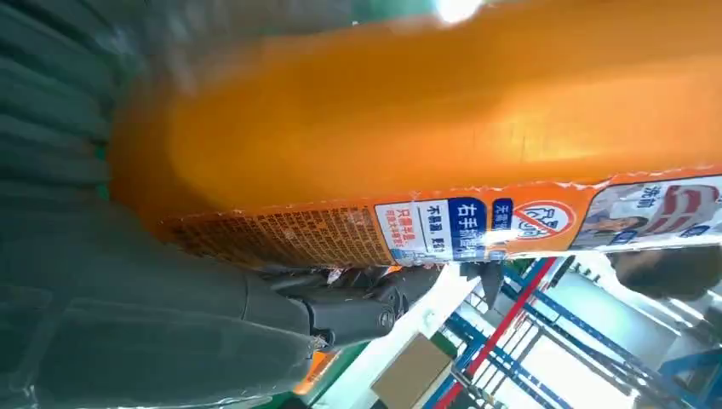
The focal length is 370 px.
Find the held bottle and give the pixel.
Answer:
(425, 118)

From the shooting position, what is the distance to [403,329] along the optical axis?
866mm
